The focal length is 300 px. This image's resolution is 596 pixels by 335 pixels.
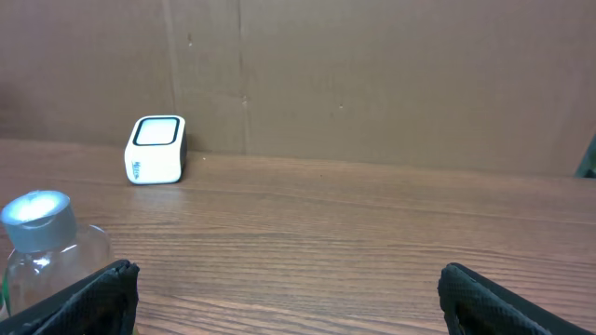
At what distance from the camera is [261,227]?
1.374ft

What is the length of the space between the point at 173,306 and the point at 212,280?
4.6cm

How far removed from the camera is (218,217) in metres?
0.44

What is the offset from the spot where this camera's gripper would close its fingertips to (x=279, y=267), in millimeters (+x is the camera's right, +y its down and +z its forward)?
(-18, 83, 256)

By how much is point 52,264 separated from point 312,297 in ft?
0.74

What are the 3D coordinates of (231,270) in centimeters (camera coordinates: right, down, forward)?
(-7.3, 11.9, 34.5)

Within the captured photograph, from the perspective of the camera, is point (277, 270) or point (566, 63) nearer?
point (277, 270)

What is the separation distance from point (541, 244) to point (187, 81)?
25.30 inches

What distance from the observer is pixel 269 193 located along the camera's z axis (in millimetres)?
505

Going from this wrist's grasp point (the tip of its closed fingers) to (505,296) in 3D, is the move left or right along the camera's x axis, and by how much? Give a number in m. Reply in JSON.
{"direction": "right", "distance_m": 0.050}

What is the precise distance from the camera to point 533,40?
501 mm

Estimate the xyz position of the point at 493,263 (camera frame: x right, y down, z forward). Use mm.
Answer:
(240, 119, 364)

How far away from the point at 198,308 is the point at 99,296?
253mm

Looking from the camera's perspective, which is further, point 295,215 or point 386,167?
point 386,167

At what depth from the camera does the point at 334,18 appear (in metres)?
0.52

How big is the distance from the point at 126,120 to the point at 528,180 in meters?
0.83

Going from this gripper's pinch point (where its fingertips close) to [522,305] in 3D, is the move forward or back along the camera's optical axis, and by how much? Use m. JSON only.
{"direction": "back", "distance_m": 0.028}

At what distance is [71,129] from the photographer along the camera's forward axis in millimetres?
681

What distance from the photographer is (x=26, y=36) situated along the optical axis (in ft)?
1.98

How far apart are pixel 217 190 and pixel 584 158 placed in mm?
690

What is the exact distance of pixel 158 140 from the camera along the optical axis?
0.52m

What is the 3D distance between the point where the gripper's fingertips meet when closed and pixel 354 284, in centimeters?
26.2

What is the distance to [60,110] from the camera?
0.66m

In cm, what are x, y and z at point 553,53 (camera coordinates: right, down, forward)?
(43.7, -19.1, 50.6)

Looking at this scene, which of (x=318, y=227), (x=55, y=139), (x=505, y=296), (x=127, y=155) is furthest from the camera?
(x=55, y=139)

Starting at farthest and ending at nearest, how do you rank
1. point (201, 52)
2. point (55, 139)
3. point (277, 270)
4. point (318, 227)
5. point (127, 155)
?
point (55, 139)
point (201, 52)
point (127, 155)
point (318, 227)
point (277, 270)

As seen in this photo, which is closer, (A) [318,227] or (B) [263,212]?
(A) [318,227]
